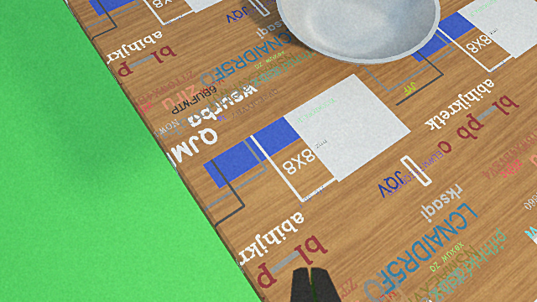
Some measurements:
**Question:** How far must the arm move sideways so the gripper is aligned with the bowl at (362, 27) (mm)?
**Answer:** 59 to the right

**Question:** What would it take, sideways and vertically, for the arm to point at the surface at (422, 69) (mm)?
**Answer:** 97 to the right / 8 up

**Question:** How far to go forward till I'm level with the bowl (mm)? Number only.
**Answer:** 211

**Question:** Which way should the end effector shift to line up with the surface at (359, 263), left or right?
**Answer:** right

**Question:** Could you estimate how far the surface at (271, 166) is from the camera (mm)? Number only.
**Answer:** 224

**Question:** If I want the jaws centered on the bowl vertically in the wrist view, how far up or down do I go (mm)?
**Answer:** 33 up

